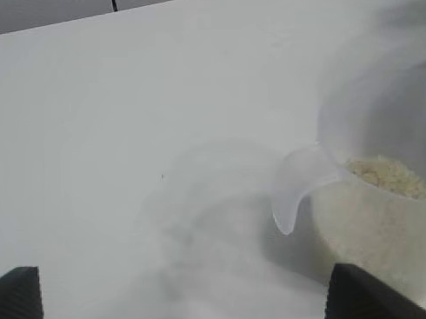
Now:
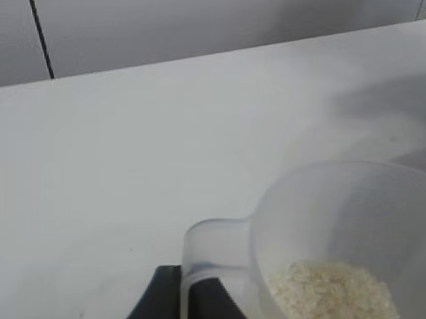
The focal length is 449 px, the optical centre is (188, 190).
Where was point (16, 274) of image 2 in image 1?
[106, 159]
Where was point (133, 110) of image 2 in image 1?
[190, 33]
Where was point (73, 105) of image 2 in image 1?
[137, 31]
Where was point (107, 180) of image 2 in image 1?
[171, 90]
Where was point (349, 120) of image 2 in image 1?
[387, 32]
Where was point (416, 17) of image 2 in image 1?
out of view
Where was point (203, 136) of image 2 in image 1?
[252, 51]
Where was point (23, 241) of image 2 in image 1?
[109, 136]
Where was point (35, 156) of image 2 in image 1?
[109, 73]
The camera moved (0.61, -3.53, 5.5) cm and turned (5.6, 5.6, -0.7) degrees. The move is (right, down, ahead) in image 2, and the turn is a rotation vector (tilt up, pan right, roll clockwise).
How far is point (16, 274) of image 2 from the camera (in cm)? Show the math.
Match in image 1: (106, 159)
Lens distortion: small
Without the rotation = (106, 159) rotated by (-5.6, -5.6, 0.7) degrees = (60, 201)
Parallax in y = 201 - 274 = -73 px
Pixels from centre = 201 - 190 = 11 px
Depth = (focal length * move down - pixels from centre * move ahead) / parallax = (449 * (-3.53) - 11 * 5.5) / (-73) = (-1584.97 - 60.5) / (-73) = -1645.47 / (-73) = 22.5 cm
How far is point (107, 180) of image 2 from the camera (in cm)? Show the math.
Match in image 1: (171, 90)
Lens distortion: small
Without the rotation = (171, 90) rotated by (-5.6, -5.6, 0.7) degrees = (128, 134)
Parallax in y = 134 - 180 = -46 px
Pixels from centre = 134 - 190 = -56 px
Depth = (focal length * move down - pixels from centre * move ahead) / parallax = (449 * (-3.53) - (-56) * 5.5) / (-46) = (-1584.97 - (-308)) / (-46) = -1276.97 / (-46) = 27.8 cm
